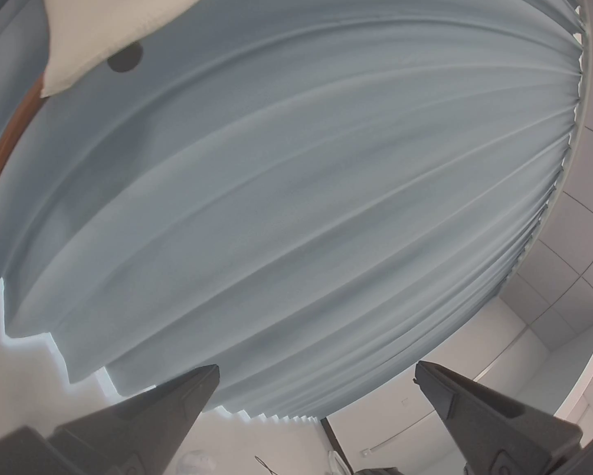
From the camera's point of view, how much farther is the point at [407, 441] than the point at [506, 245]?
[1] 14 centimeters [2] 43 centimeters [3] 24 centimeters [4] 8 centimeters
[2] 43 centimeters
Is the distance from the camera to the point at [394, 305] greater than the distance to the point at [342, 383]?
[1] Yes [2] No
[2] No
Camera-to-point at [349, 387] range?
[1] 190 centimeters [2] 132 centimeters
[2] 132 centimeters
